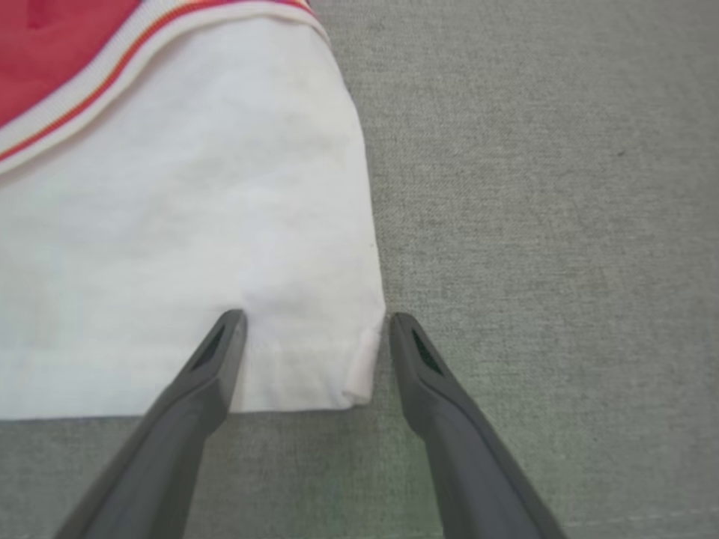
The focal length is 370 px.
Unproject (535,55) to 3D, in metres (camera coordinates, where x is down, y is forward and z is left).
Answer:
(-0.082, 0.145, -0.067)

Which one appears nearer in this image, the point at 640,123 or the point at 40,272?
the point at 40,272

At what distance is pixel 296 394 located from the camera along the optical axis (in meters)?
0.102

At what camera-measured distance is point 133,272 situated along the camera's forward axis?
98 mm

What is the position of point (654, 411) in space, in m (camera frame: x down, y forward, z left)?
(0.043, 0.117, -0.088)

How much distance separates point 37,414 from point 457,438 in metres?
0.108

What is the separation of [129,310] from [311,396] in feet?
0.184

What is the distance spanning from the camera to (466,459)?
0.067m

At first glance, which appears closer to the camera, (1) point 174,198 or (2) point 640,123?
(1) point 174,198

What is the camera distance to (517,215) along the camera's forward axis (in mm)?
124

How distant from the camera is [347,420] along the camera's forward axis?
0.349ft

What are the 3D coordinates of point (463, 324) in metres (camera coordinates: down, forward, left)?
(0.016, 0.114, -0.031)

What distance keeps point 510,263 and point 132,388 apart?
0.116 m

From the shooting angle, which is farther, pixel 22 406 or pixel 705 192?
pixel 705 192

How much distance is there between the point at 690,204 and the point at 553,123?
55 mm

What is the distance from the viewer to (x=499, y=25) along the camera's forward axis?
14.8 cm

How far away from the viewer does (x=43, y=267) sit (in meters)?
0.094

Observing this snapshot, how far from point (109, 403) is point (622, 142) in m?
0.187

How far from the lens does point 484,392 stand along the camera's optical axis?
11.0 centimetres

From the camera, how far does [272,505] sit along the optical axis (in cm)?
10.0

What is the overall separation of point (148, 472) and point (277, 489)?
0.053m
